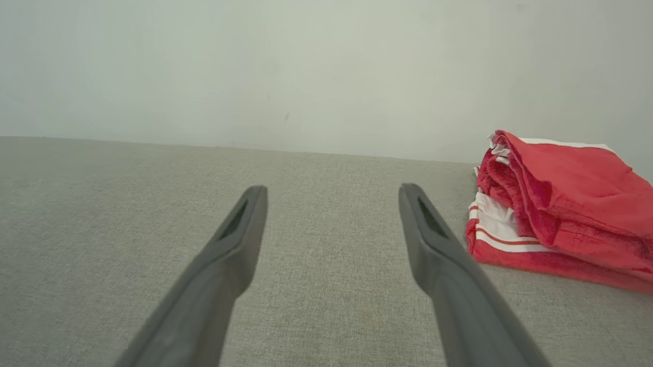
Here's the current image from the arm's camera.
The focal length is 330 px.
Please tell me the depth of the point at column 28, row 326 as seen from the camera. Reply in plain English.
The distance between the lens and the point at column 28, row 326 is 9.2in.

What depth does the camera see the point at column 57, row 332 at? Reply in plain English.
Seen from the camera, the point at column 57, row 332 lies at a depth of 9.0in.

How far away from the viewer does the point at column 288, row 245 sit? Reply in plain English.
The distance between the camera and the point at column 288, row 245 comes out to 11.5in.

